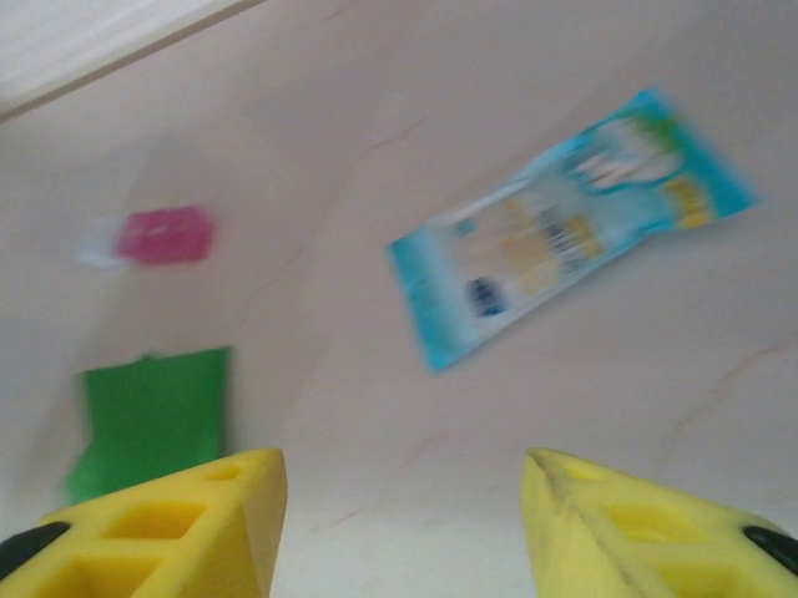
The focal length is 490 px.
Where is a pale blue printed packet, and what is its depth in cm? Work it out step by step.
Location: (639, 175)
Opposite edges: (408, 301), (704, 144)
Span in pixels = sqrt((704 - 408)^2 + (301 - 144)^2) = 335 px
True span: about 17.4 cm
Depth = focal length * true span / span in pixels = 490 * 17.4 / 335 = 25.5 cm
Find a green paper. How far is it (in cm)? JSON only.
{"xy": [156, 408], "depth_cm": 31.6}
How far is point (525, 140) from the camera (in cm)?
30.3
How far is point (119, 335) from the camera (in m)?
0.40
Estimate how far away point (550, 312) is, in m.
0.26
